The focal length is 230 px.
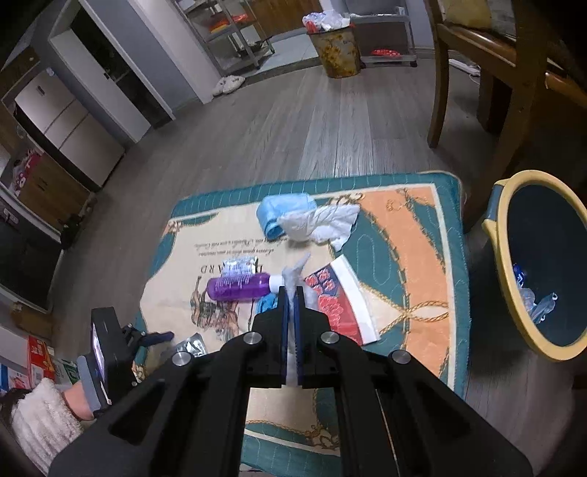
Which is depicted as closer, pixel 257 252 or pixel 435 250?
pixel 435 250

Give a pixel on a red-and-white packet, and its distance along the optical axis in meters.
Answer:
(338, 305), 0.220 meters

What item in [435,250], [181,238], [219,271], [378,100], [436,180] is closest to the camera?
[435,250]

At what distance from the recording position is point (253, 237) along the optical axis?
0.325m

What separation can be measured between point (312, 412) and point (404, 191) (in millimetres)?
288

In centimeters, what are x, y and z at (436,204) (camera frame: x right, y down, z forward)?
(18.3, -4.4, 24.0)

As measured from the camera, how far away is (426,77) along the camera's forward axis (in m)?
0.749

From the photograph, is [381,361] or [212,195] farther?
[212,195]

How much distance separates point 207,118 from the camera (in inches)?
50.02

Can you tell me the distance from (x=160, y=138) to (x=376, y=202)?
1920 millimetres

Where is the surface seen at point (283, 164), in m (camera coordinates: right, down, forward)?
(-0.026, -0.258, 0.740)

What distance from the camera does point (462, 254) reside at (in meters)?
0.203

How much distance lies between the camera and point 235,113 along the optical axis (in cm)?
113.8

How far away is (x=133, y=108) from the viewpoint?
5.887ft

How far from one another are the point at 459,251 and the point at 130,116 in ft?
9.638

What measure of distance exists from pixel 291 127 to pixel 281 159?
19.8 centimetres

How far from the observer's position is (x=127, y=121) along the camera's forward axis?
1777 mm

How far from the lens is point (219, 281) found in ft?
0.910

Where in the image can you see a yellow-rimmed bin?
(492, 228)
